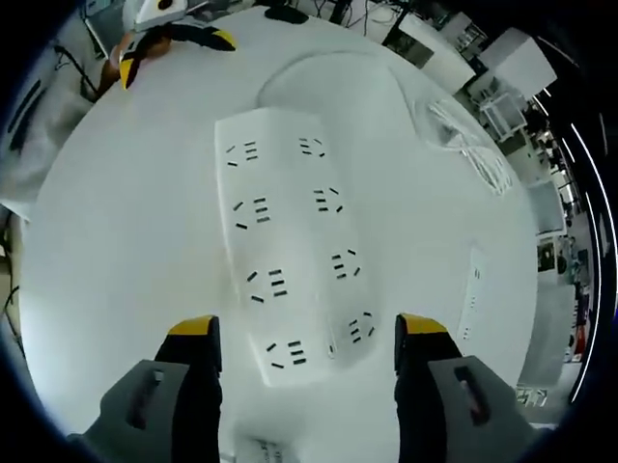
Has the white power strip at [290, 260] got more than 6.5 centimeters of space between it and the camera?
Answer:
yep
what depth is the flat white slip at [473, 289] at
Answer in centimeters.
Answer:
Somewhere near 19.9 centimeters.
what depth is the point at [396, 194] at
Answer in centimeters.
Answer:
Looks like 19.0 centimeters.
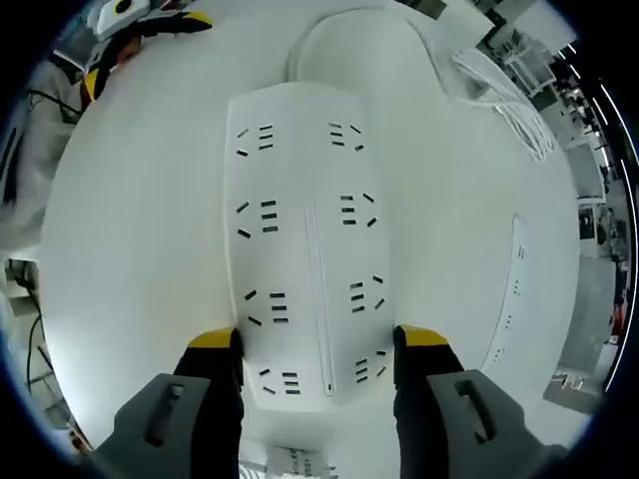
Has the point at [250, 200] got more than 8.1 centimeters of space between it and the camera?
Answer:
yep
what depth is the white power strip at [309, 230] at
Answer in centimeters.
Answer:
Somewhere near 10.9 centimeters.
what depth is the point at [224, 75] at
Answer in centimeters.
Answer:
Looks like 13.2 centimeters.
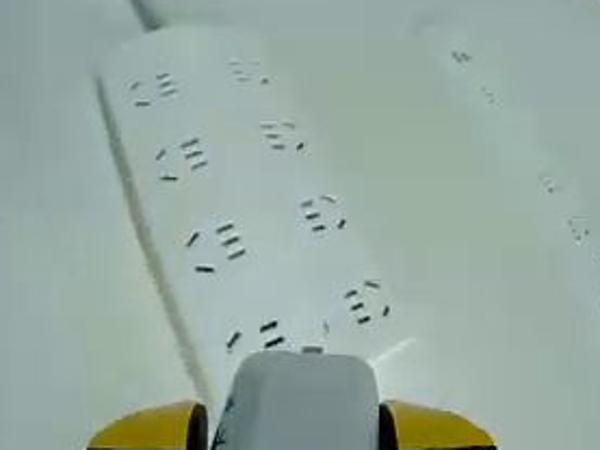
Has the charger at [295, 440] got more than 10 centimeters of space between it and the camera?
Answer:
nope
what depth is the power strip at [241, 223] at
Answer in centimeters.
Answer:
Somewhere near 18.7 centimeters.
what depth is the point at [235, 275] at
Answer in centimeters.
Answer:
Looks like 17.8 centimeters.
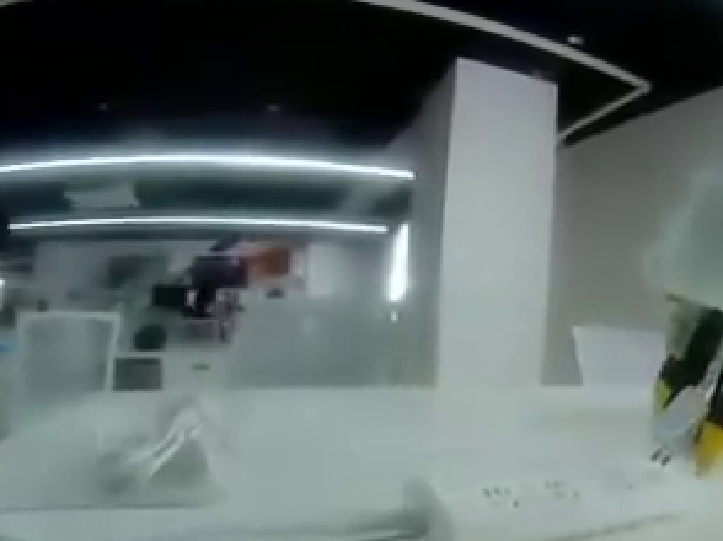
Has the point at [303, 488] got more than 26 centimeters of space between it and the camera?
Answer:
yep
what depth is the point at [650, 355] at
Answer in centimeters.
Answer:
Somewhere near 139.7 centimeters.
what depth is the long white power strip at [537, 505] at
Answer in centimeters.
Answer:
Looks like 27.1 centimeters.
